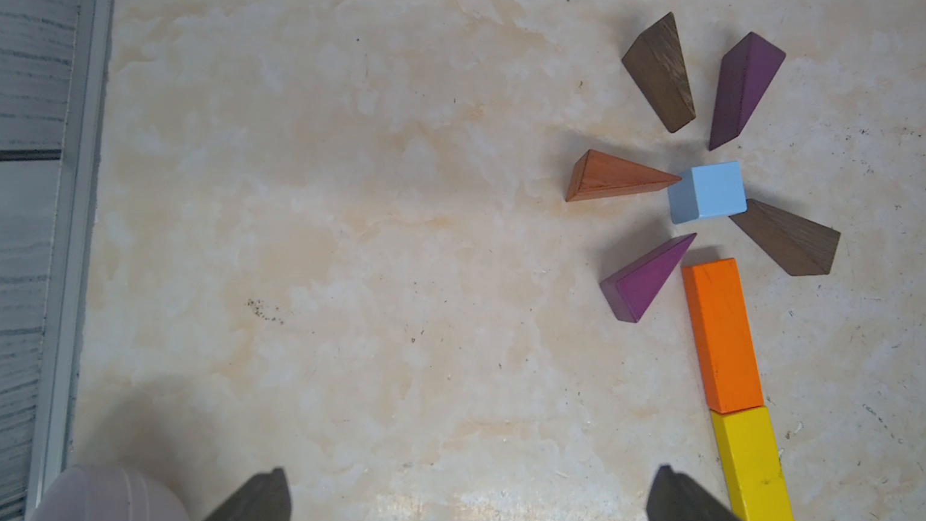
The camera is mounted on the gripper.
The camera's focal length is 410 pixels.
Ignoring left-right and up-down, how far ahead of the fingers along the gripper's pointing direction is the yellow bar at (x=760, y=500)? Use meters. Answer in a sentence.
To be level with the yellow bar at (x=760, y=500), the gripper must still advance 0.098m.

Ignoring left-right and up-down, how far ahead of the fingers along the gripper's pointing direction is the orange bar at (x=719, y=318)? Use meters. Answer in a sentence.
To be level with the orange bar at (x=719, y=318), the gripper must still advance 0.149m.

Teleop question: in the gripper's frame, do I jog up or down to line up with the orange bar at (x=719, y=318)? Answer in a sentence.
In the tool frame, the vertical direction toward the orange bar at (x=719, y=318) is down.

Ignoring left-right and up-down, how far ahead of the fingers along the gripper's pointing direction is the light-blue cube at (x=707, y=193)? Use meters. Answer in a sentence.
To be level with the light-blue cube at (x=707, y=193), the gripper must still advance 0.170m.

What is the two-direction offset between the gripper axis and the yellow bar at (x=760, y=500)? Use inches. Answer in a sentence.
To line the gripper up with the yellow bar at (x=760, y=500) in its own frame, it should move 7.4in right and 5.9in down.

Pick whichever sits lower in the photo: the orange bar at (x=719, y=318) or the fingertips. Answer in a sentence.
The fingertips are lower in the photo.

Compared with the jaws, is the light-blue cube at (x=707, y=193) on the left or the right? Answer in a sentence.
To grasp the light-blue cube at (x=707, y=193), the jaws have to slide right.

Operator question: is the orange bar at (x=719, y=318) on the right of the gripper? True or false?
True

